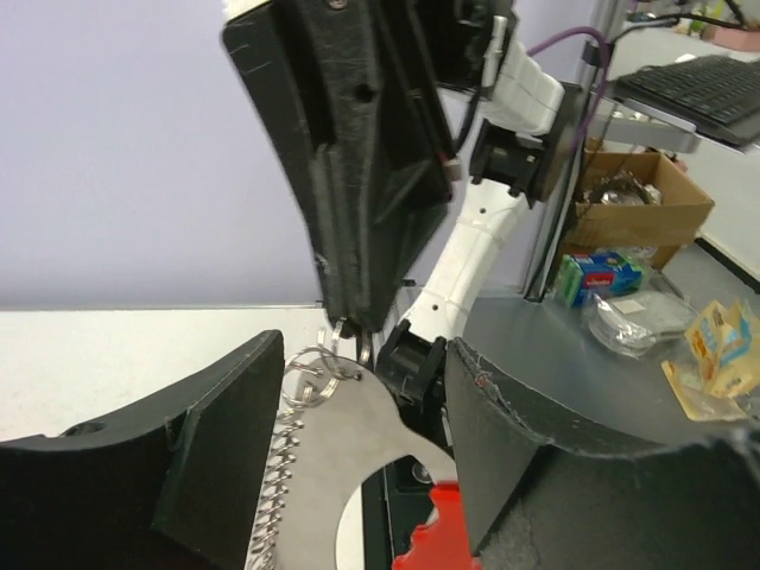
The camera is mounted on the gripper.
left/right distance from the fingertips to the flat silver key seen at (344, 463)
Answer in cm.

left: 0.8cm

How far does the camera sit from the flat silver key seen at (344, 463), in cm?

approximately 19.2cm

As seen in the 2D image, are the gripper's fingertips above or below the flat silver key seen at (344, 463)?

above

